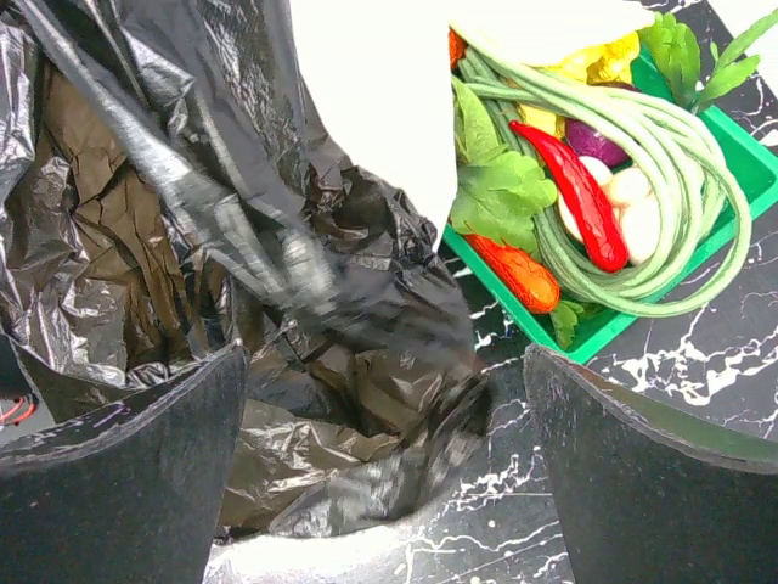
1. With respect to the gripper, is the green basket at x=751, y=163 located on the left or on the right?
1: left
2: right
2: right
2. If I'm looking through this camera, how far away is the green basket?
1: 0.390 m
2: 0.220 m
1: 0.390 m
